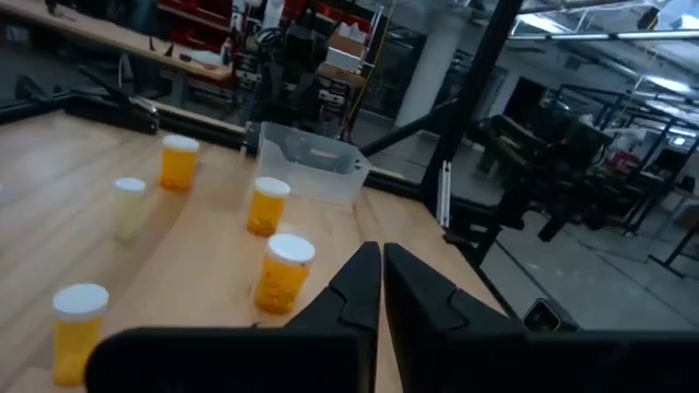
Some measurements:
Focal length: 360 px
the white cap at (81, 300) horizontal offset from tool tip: 16.9 centimetres to the left
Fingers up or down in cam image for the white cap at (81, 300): down
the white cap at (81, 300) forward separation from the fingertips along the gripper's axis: 7.6 centimetres
